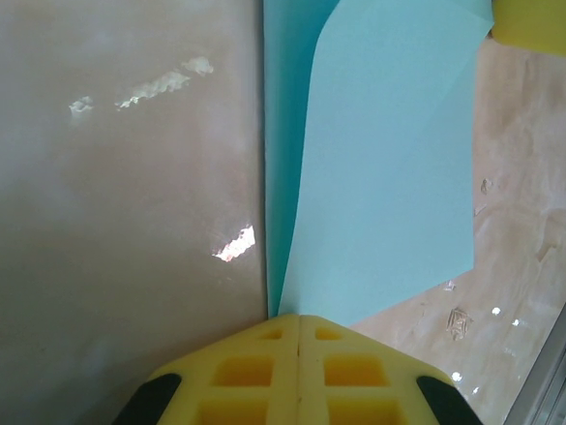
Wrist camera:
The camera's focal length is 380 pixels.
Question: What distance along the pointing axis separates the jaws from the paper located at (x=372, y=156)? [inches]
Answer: 1.2in.

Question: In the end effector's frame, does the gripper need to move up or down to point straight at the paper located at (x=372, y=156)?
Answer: Move up.

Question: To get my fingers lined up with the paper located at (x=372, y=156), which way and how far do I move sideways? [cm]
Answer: Close to 2.0cm right.

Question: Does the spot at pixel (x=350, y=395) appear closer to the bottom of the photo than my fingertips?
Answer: Yes.

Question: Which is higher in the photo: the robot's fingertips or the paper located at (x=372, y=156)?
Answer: In the photo, the paper located at (x=372, y=156) appears higher than the robot's fingertips.

